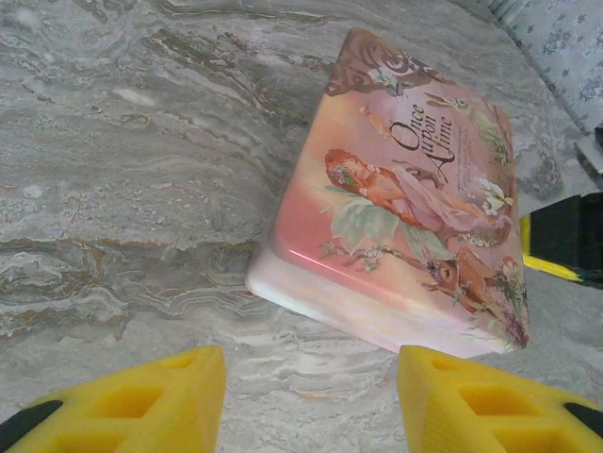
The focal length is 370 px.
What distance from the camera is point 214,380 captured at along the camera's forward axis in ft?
0.280

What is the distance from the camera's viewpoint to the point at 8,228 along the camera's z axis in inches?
9.06

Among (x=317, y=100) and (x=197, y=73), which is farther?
(x=317, y=100)

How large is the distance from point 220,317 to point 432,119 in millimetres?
230

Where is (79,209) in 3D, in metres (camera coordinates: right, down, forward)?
(-0.156, -0.012, 0.252)

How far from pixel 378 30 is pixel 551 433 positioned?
21.69 inches

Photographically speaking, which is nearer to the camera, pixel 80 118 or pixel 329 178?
pixel 329 178

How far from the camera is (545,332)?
1.187ft

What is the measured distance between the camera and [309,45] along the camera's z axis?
436 mm

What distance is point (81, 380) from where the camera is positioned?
0.208 m

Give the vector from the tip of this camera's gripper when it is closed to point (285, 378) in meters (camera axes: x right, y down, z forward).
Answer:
(-0.016, 0.068, 0.158)

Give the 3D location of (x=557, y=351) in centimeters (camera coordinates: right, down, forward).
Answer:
(24.5, 12.1, 35.7)

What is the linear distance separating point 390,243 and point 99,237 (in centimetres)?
19.3

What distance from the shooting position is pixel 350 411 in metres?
0.257

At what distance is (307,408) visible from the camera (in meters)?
0.247

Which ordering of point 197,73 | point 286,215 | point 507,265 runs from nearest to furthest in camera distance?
1. point 286,215
2. point 507,265
3. point 197,73

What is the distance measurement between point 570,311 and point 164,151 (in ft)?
1.426

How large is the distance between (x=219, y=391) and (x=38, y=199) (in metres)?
0.229

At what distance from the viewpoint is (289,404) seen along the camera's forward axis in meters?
0.244

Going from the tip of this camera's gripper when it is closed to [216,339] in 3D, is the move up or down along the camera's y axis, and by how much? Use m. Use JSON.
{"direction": "down", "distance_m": 0.040}

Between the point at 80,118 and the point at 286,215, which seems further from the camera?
the point at 80,118

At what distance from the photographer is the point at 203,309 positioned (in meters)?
0.252

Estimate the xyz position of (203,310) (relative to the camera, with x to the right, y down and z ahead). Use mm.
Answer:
(-70, 56, 252)

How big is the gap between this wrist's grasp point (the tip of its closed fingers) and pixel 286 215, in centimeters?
12.6

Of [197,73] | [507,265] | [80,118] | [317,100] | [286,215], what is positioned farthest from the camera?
[317,100]

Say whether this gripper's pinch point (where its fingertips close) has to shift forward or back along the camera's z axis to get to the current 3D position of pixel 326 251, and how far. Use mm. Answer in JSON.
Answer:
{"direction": "forward", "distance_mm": 116}

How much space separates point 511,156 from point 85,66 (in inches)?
14.79
